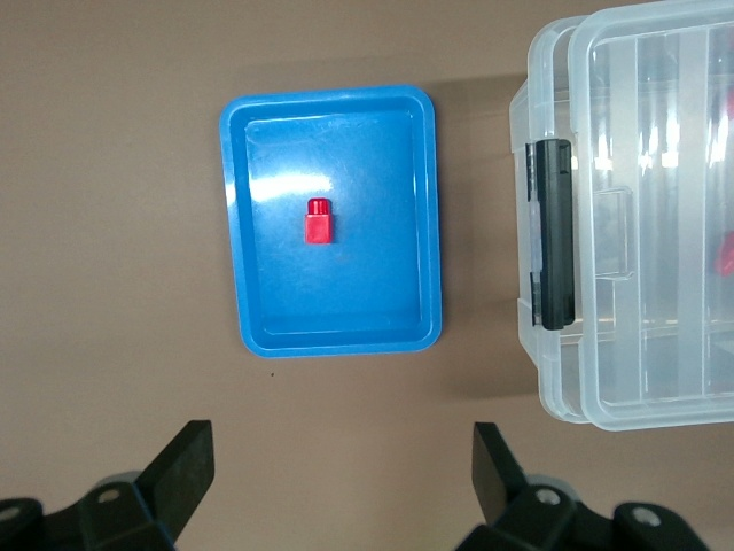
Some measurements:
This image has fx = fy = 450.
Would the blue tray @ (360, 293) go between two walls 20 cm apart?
no
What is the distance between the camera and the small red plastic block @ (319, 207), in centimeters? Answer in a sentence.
The distance between the lens and the small red plastic block @ (319, 207) is 56.1 cm.
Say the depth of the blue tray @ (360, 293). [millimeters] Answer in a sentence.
The camera is separated from the blue tray @ (360, 293) by 600 mm.
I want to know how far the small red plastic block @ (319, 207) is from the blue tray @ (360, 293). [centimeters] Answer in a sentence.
The actual distance between the small red plastic block @ (319, 207) and the blue tray @ (360, 293) is close to 12.7 cm.
